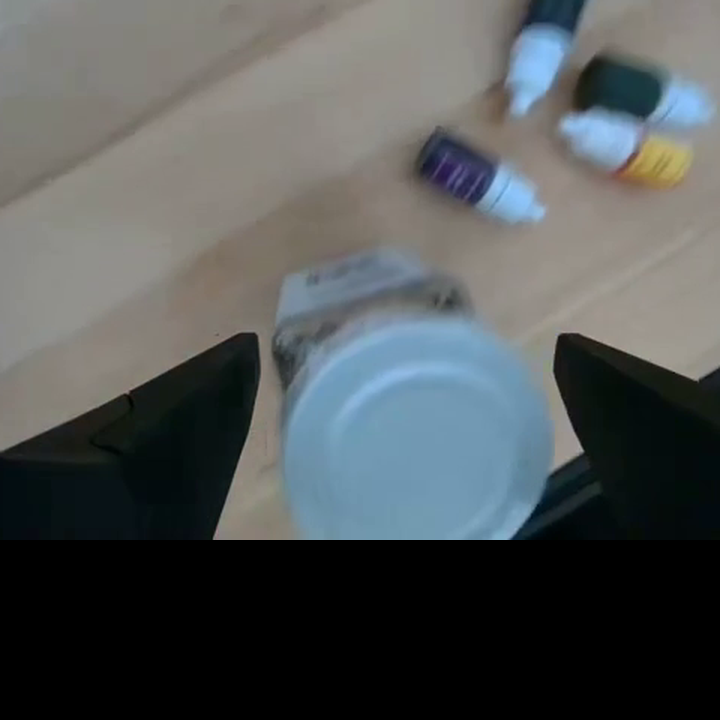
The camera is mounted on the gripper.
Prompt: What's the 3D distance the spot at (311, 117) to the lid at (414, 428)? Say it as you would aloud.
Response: five inches

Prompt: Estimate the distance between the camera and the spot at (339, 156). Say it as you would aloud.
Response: seven inches

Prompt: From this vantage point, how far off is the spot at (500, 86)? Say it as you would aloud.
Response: seven inches

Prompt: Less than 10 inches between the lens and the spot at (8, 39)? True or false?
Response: true

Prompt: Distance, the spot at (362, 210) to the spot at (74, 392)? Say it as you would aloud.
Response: five inches

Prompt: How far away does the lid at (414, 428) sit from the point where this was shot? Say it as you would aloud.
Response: three inches

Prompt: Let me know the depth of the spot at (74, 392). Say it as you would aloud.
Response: seven inches

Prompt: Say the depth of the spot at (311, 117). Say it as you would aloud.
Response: seven inches

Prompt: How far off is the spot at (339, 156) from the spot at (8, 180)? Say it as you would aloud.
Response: four inches

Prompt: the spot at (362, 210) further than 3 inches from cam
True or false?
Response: true

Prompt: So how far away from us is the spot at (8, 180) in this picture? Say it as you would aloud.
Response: six inches

